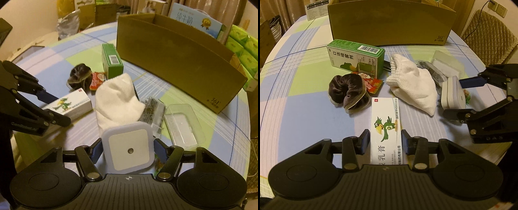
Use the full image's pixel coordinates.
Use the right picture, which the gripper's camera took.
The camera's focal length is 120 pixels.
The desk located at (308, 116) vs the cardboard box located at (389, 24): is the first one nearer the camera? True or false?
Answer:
true
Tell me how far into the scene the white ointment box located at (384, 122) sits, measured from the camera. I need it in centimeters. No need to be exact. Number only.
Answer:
15
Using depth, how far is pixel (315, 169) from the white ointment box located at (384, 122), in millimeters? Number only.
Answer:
108
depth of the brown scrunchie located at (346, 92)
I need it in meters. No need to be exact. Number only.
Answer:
0.18
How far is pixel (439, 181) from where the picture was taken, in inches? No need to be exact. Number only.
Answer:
2
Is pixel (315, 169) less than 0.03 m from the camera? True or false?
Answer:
false
